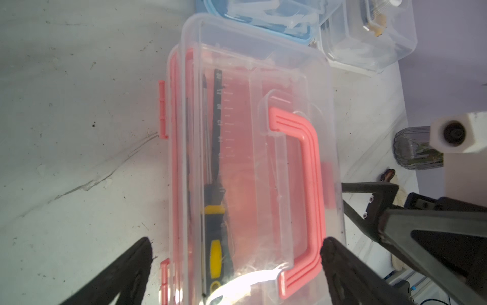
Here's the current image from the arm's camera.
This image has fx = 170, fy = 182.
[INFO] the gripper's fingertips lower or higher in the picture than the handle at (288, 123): lower
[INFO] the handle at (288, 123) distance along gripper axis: 7 cm
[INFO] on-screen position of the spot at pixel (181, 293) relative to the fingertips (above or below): below
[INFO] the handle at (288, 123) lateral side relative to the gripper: right
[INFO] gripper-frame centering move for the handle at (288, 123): right by 4 cm and up by 5 cm
